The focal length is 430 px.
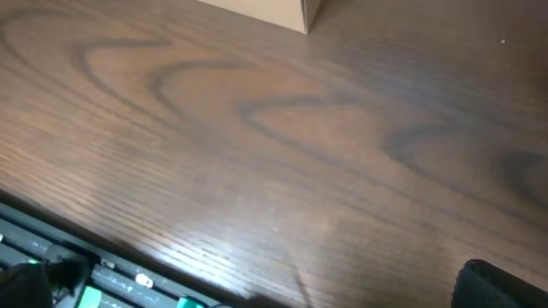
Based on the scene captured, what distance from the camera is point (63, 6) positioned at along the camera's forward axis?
1.465 ft

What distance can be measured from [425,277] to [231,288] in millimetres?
162

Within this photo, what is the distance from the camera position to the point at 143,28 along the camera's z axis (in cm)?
43.0

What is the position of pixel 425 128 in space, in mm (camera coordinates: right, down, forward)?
(132, -22, 380)

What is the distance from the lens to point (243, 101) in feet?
1.322

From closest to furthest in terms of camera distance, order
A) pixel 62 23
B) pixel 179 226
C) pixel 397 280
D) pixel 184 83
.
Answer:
1. pixel 397 280
2. pixel 179 226
3. pixel 184 83
4. pixel 62 23

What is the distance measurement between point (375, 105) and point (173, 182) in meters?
0.199

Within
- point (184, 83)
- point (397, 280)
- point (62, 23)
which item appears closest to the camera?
point (397, 280)

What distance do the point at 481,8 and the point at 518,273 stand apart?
0.232m

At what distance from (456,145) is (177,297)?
27.3cm

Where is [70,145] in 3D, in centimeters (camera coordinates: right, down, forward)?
(-20.5, -0.9, 41.5)

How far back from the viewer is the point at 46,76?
0.433m

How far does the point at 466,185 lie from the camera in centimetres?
36.7

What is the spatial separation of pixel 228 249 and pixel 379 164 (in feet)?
0.500

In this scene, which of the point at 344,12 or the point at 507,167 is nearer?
the point at 507,167

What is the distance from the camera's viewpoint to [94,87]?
0.424 metres

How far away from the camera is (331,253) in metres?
0.369

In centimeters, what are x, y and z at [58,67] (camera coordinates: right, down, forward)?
(-22.8, -9.2, 43.3)

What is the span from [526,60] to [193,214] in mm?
325

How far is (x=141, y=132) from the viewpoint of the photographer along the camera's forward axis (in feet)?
1.341

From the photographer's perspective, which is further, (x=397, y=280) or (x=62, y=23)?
(x=62, y=23)

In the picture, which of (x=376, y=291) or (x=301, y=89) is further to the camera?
(x=301, y=89)

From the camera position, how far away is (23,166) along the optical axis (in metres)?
0.417
